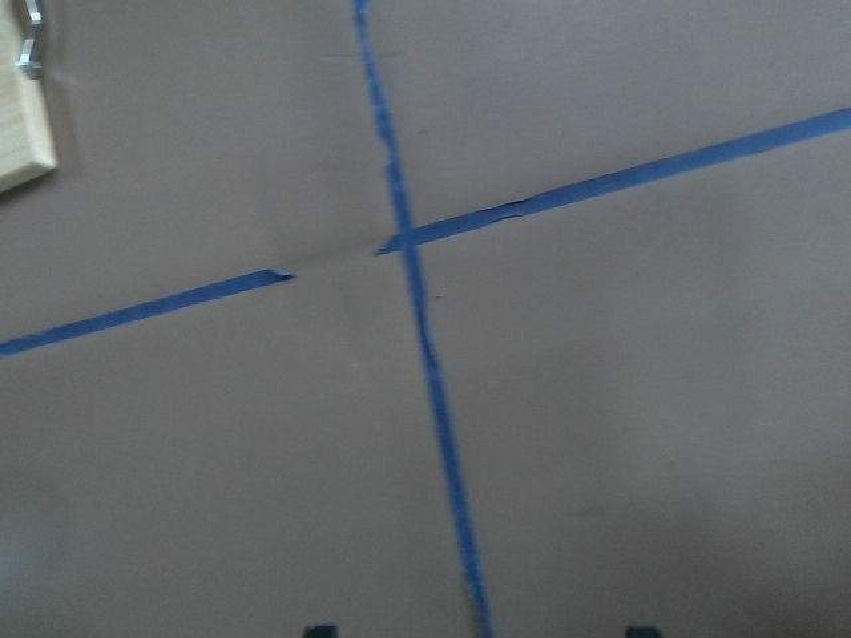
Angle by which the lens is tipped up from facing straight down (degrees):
13
